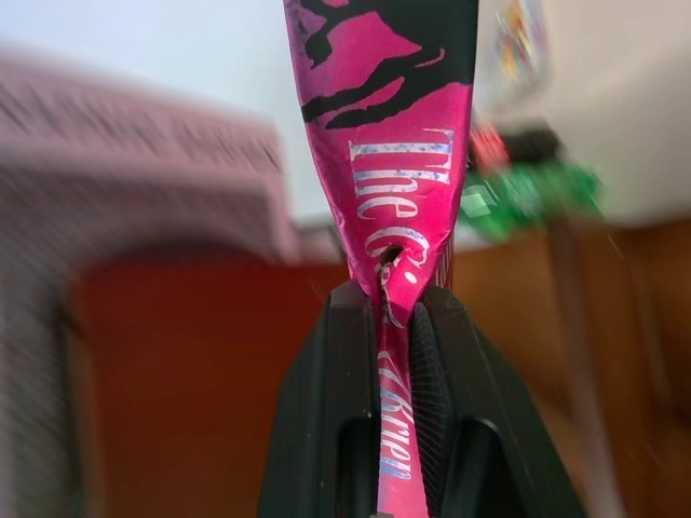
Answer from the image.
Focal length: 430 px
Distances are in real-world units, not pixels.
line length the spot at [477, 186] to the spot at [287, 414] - 40.8 centimetres
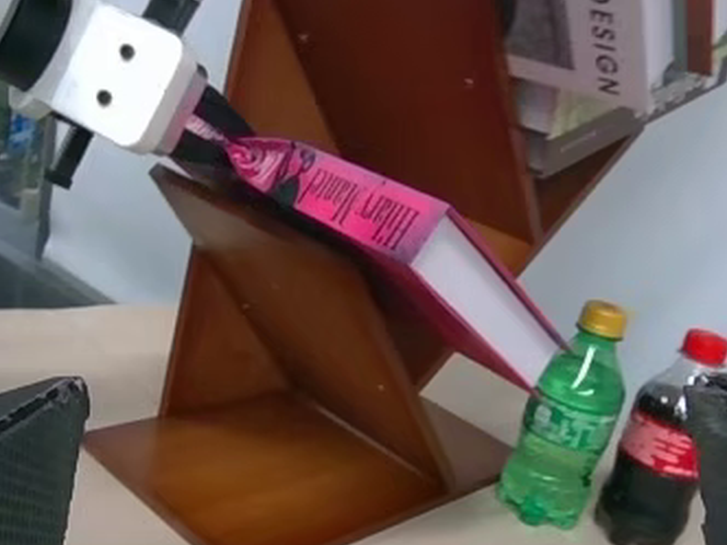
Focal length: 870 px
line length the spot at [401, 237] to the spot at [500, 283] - 6.5 centimetres
